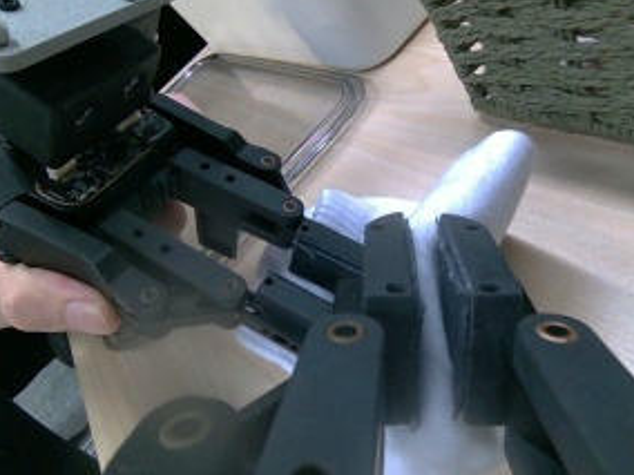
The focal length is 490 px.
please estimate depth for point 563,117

6.7 inches.

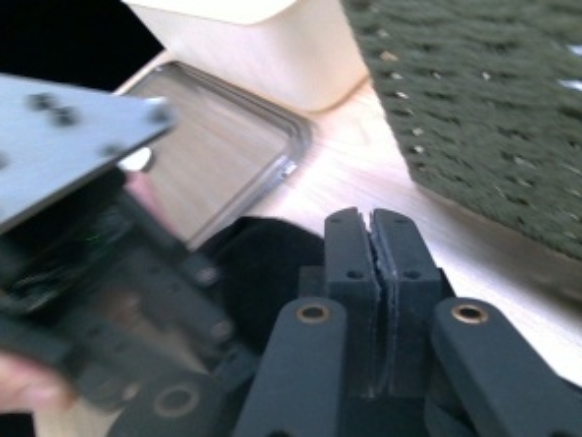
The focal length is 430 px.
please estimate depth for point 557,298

5.8 inches.

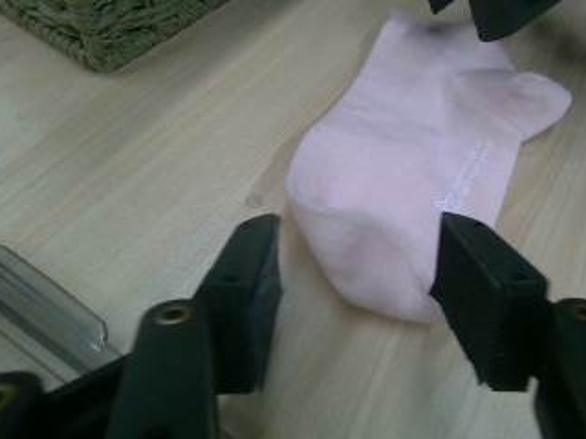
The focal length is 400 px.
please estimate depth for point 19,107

5.7 inches.

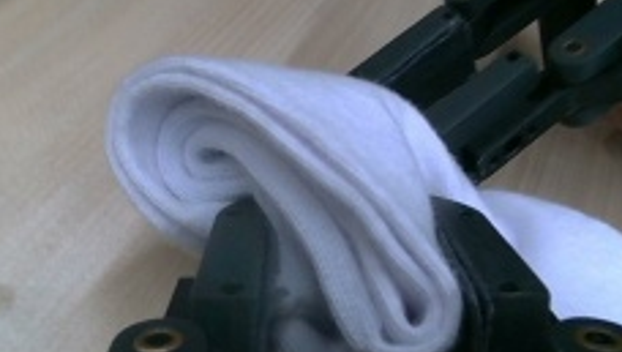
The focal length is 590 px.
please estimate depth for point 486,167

4.6 inches.

